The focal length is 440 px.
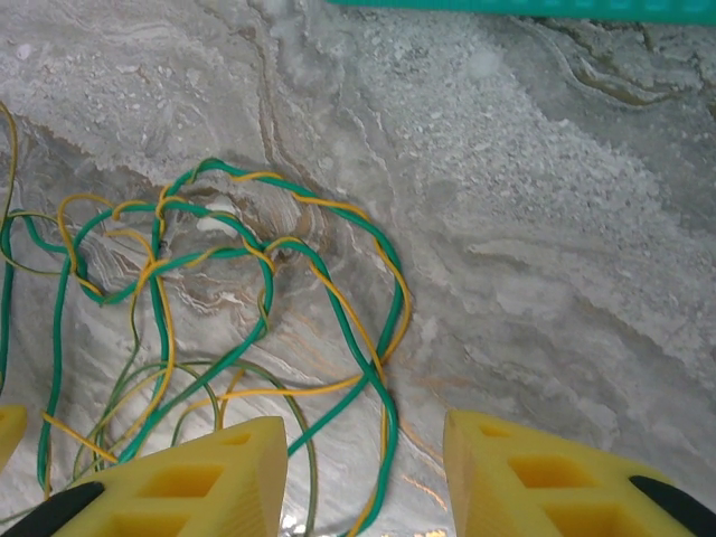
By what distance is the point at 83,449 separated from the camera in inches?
7.59

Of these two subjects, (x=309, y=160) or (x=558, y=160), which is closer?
(x=558, y=160)

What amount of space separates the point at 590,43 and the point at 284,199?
0.429ft

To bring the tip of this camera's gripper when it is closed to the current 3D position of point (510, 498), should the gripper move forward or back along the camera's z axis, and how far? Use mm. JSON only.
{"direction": "back", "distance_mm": 34}

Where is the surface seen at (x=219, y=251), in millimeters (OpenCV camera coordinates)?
(-60, -8, 188)

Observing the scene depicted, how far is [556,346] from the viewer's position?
0.477 feet

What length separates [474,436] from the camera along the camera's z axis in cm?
7.7

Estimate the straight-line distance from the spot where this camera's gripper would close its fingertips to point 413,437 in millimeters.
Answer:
67

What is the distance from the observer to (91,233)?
213 mm

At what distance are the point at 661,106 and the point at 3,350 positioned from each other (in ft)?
1.00

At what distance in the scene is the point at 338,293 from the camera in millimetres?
166

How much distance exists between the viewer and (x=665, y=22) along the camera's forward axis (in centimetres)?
15.3

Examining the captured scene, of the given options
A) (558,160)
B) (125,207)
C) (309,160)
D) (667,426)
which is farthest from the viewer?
(125,207)

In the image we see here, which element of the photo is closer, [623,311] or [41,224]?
[623,311]

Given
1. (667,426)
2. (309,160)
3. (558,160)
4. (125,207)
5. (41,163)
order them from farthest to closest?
(41,163), (125,207), (309,160), (558,160), (667,426)

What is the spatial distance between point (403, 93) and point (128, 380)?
17.1 centimetres

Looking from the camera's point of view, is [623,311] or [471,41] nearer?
[623,311]

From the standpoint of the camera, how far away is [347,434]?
0.16 m

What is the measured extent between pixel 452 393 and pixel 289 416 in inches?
2.48

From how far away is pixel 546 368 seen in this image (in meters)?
0.14

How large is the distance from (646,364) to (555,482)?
0.09 metres

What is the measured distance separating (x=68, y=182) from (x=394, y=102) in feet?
0.57

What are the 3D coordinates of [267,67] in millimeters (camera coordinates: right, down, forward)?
(-42, -92, 199)

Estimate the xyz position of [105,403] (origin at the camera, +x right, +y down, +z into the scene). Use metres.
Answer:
(-0.114, 0.060, 0.194)

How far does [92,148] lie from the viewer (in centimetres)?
22.3

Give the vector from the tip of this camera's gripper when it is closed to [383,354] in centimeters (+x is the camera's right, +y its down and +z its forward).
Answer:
(0.8, -0.4, 6.8)

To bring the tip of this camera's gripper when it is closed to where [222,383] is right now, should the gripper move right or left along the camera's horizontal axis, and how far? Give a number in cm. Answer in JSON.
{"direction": "left", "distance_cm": 5.7}
